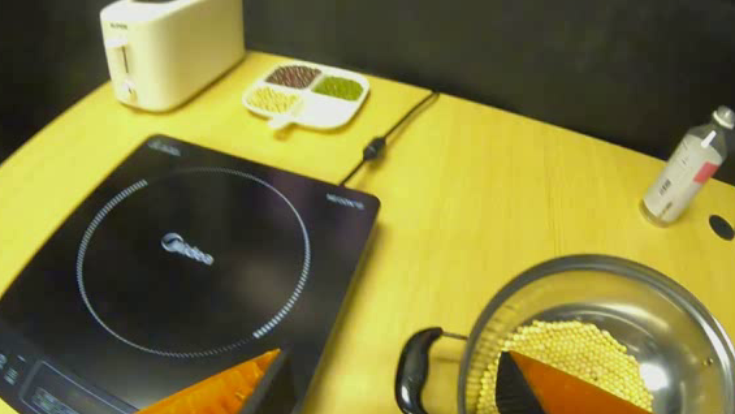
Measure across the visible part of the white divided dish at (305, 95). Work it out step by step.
True span ≈ 17.6 cm
Opposite edges: (243, 96), (367, 96)
Span in the image = 367 - 243 = 124 px
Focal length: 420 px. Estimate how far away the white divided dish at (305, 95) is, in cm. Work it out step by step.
Distance from the camera = focal length · true span / span in the image = 420 · 17.6 / 124 = 59.6 cm
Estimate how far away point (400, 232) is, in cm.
41.3
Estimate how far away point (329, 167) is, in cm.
47.3
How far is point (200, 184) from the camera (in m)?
0.359
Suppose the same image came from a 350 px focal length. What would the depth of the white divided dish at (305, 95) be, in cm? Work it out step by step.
Distance from the camera = focal length · true span / span in the image = 350 · 17.6 / 124 = 49.7 cm
